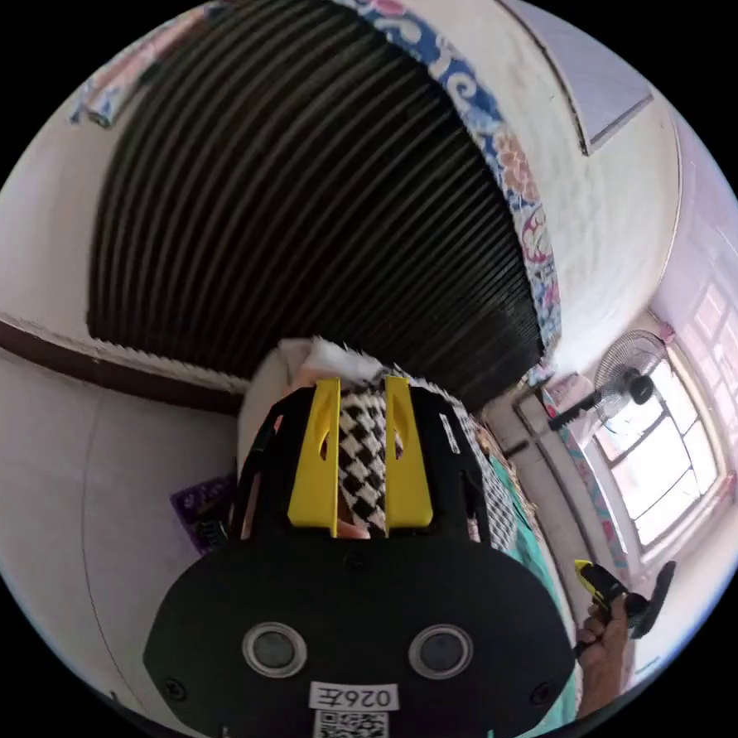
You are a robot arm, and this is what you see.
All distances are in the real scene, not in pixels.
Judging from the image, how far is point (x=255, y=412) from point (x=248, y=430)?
roughly 5.3 cm
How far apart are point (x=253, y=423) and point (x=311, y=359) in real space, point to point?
roughly 18.8 cm
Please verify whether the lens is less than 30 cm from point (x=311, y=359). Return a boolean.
false
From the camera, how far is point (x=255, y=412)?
roughly 46.6 cm
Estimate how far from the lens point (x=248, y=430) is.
roughly 47.4 cm
